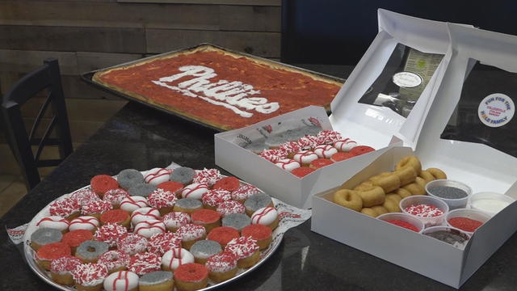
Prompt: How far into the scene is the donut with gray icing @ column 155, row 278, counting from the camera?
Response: 1.35 meters.

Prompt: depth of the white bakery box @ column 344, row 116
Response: 1.85 meters.

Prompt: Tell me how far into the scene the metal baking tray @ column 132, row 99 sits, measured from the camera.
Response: 1.97 meters.

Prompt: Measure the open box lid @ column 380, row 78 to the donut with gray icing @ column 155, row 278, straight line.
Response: 0.69 meters.

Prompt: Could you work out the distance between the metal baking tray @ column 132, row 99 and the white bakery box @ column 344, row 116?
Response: 0.44 meters.

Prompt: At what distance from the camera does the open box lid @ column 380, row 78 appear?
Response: 1.84 meters.

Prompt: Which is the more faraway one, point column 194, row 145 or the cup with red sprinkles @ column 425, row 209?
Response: Point column 194, row 145.

